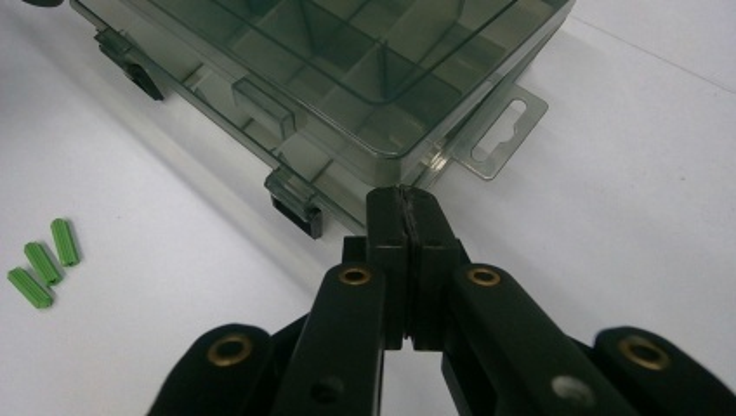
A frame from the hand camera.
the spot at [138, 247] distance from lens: 0.178 m
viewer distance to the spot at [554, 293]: 0.158 m
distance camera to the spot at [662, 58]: 0.188 m
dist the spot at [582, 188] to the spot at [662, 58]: 0.085 m
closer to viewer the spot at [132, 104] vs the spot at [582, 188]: the spot at [582, 188]
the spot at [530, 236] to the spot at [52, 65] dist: 0.275 m
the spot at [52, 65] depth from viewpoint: 0.216 m
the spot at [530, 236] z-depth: 0.166 m
